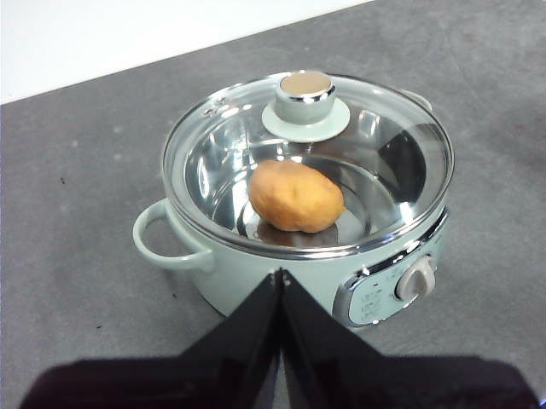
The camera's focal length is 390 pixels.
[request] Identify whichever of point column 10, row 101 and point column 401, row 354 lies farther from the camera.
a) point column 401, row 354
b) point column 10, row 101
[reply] b)
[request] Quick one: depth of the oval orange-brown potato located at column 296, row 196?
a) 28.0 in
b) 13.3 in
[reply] b)
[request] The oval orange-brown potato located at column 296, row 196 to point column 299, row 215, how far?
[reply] 0.7 in.
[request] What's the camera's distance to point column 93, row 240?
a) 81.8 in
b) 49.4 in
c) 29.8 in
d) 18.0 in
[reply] d)
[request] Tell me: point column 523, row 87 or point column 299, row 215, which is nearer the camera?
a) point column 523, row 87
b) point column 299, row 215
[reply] b)
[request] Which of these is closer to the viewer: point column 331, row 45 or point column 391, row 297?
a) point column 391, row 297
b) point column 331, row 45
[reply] a)
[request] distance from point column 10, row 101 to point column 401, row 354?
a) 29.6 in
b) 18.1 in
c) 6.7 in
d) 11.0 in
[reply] a)
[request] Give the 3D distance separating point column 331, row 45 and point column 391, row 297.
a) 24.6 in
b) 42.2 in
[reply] a)
